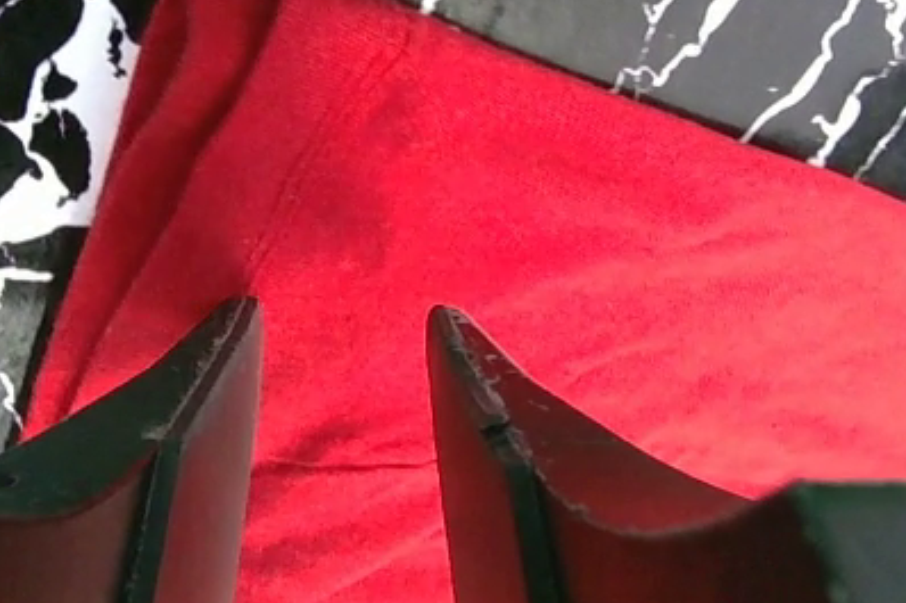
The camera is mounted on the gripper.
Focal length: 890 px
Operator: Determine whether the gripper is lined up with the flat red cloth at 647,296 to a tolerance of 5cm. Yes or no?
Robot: no
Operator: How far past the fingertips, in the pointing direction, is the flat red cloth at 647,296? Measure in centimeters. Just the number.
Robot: 4.0
